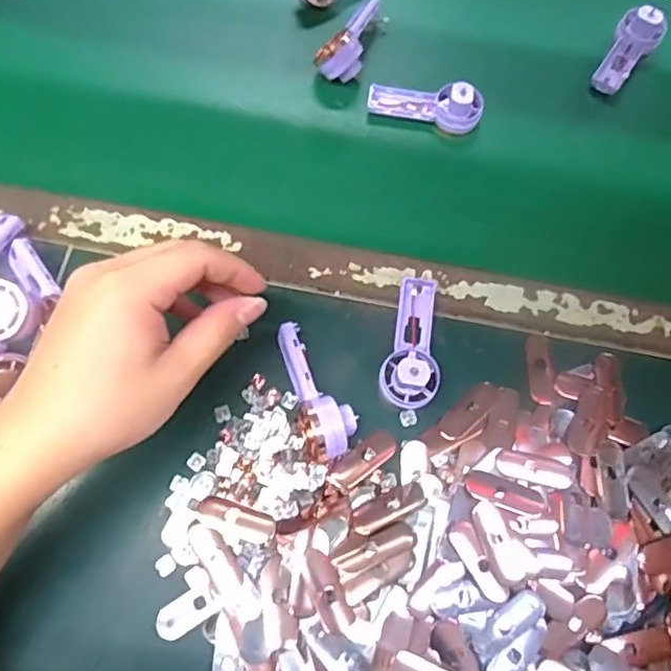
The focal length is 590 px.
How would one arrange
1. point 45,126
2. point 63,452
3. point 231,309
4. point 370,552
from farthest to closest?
1. point 45,126
2. point 370,552
3. point 231,309
4. point 63,452

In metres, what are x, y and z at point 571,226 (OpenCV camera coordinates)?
(0.191, -0.089, 0.477)

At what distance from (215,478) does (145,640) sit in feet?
0.33

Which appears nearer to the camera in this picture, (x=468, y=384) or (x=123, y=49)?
(x=468, y=384)

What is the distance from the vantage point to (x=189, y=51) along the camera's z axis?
52.2 centimetres

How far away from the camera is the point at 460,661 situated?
1.141 ft

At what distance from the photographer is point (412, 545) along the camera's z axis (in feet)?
1.21

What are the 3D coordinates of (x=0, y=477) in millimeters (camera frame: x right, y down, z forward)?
(-150, 64, 265)

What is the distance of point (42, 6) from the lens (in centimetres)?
52.3

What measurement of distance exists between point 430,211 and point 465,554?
0.896 feet

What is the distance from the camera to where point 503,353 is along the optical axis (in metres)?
0.42

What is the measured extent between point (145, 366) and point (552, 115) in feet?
1.31

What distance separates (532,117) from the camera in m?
0.50

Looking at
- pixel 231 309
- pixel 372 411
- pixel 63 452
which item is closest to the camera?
pixel 63 452

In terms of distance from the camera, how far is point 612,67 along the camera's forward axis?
0.51 metres

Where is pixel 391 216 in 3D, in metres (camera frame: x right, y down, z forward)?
(0.048, -0.101, 0.502)

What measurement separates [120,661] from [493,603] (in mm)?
225

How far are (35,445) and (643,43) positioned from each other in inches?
22.09

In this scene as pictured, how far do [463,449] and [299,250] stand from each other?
0.19 meters

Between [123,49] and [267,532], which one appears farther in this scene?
[123,49]

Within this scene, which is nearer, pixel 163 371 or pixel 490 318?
pixel 163 371

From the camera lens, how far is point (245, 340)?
415 mm

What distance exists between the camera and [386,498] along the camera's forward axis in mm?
383
